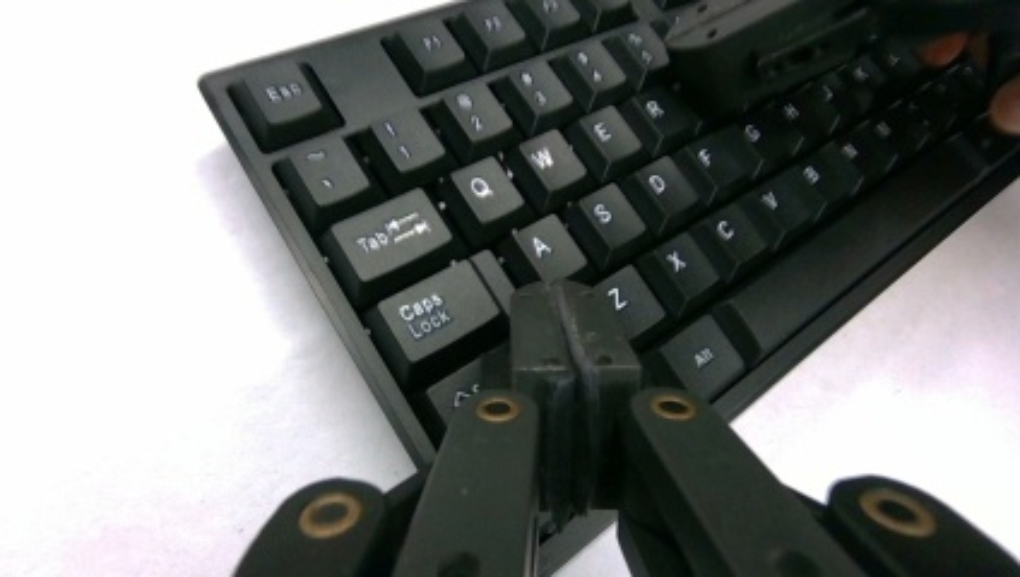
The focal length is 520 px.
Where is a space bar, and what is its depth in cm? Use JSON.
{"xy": [766, 311], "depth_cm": 12.6}
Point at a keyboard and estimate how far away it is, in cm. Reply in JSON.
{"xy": [482, 150], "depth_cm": 12.3}
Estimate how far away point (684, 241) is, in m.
0.126
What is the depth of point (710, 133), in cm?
14.4
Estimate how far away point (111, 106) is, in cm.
12.5
